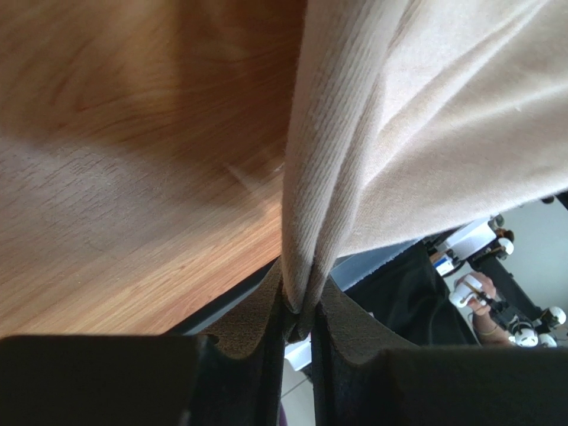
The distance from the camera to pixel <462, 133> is twelve centimetres.
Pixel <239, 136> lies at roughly nine centimetres from the camera.
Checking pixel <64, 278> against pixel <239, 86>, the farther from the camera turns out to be pixel <64, 278>.
